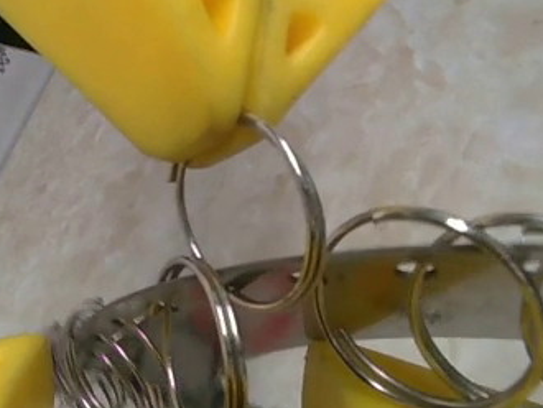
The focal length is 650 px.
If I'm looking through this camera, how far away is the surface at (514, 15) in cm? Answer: Its depth is about 40.5 cm.
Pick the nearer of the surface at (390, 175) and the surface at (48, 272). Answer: Closer: the surface at (390, 175)
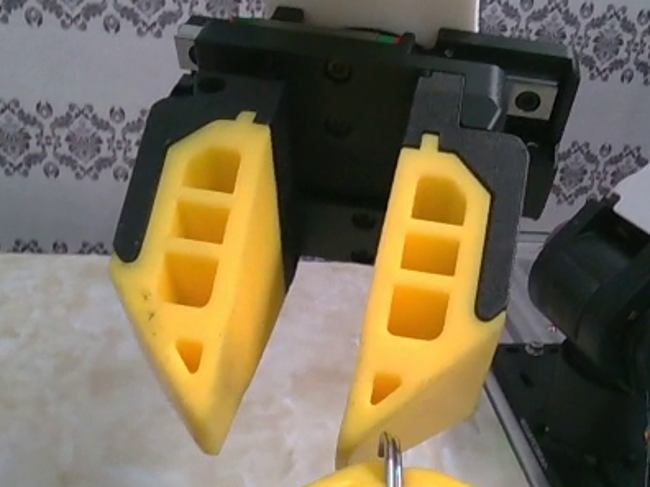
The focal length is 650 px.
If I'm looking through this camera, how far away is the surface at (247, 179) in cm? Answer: Its depth is about 13.0 cm.
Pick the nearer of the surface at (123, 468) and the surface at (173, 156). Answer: Closer: the surface at (173, 156)
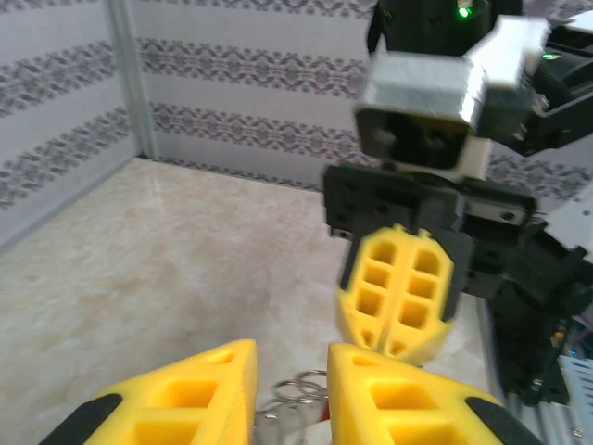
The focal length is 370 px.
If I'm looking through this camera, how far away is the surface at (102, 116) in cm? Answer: Its depth is about 75.3 cm.
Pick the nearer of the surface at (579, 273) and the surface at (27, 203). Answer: Closer: the surface at (579, 273)
